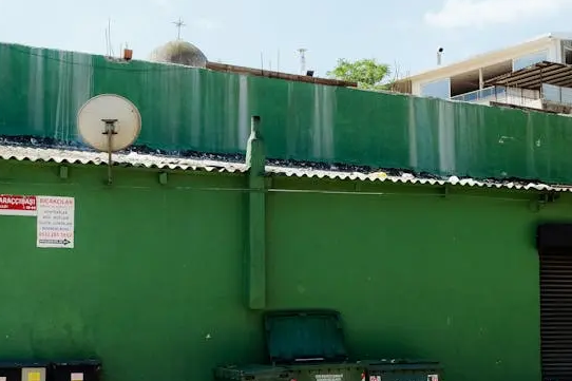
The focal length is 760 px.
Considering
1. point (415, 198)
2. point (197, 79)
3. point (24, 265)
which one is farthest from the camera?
point (197, 79)

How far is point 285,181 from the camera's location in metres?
11.7

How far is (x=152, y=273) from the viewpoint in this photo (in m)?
10.9

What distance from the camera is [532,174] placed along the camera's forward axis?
57.3ft

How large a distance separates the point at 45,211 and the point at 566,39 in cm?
3932

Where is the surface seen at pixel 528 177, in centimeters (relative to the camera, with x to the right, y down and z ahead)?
(543, -27, 1737)

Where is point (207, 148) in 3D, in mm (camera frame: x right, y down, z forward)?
(-1536, -818, 14791)

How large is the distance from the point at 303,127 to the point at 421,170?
2.81 metres

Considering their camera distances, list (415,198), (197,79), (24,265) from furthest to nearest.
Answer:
1. (197,79)
2. (415,198)
3. (24,265)

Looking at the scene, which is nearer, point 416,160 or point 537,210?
point 537,210

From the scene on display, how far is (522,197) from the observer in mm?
13398

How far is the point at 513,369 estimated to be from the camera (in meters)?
12.9

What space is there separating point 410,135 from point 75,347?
29.3 feet

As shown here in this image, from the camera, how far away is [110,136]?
1056 centimetres

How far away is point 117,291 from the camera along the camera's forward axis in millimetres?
10616

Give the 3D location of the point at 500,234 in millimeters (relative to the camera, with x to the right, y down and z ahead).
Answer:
(3686, 771, 13198)

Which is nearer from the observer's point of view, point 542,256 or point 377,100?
point 542,256

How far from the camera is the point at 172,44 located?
18709 mm

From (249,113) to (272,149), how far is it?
0.85 metres

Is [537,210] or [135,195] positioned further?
[537,210]

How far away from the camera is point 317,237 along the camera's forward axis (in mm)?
11890

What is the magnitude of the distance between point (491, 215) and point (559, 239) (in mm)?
1344

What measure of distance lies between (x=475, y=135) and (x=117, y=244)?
30.8ft
